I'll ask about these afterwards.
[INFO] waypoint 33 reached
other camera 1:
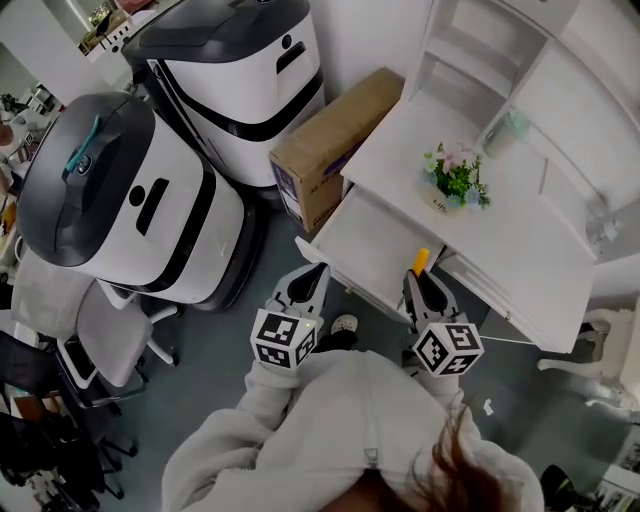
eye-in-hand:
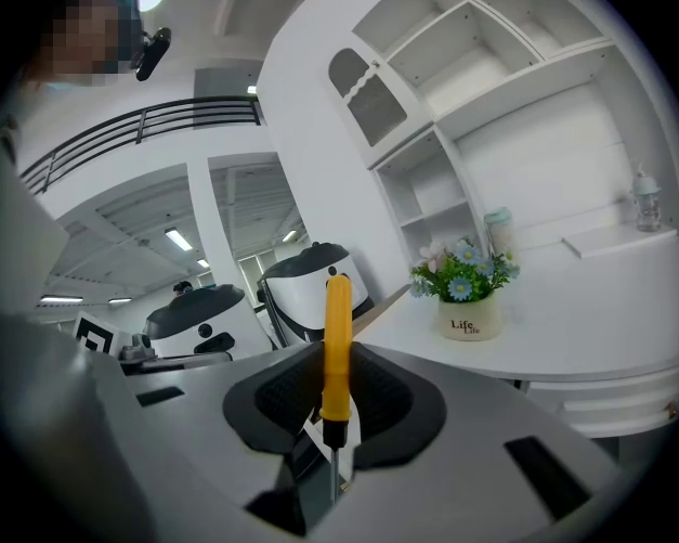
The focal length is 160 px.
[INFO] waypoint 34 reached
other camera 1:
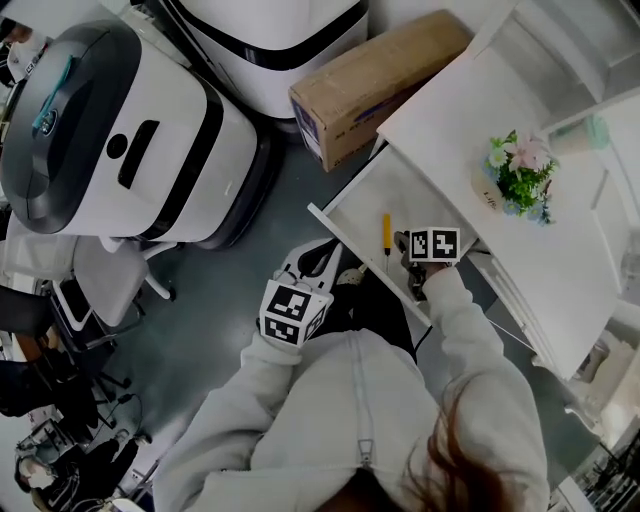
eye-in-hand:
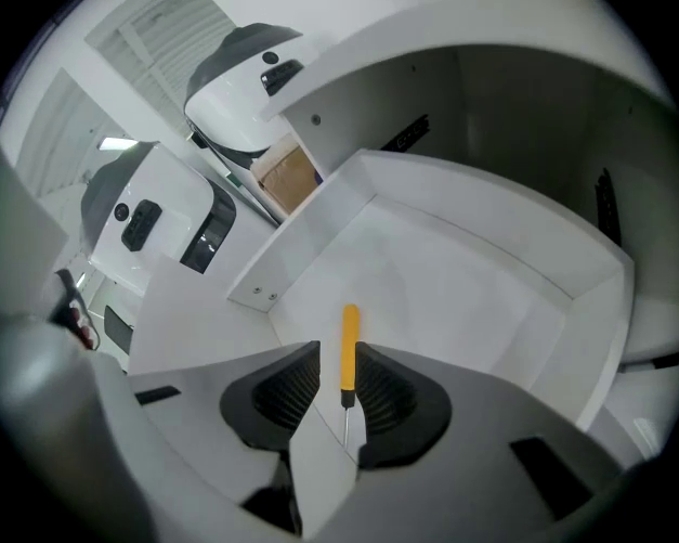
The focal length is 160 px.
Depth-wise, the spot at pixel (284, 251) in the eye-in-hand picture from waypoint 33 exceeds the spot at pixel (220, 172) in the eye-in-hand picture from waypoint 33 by 276 cm.
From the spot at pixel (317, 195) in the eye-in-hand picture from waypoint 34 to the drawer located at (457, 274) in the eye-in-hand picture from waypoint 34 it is 20 cm.
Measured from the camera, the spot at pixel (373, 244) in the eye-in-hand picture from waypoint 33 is 103 cm away.
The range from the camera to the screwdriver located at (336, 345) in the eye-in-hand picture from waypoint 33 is 10 cm.
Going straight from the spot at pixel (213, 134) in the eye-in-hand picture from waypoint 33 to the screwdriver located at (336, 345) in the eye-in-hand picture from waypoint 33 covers 227 cm.
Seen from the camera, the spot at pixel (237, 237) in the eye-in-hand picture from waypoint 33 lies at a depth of 367 cm.
